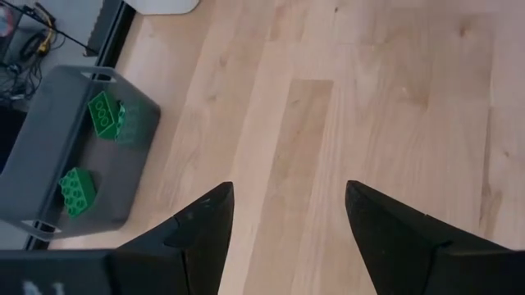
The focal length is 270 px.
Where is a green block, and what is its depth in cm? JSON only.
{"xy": [77, 187], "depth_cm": 34.1}
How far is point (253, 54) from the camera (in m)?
0.332
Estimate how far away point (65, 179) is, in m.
0.351
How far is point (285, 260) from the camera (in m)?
0.256
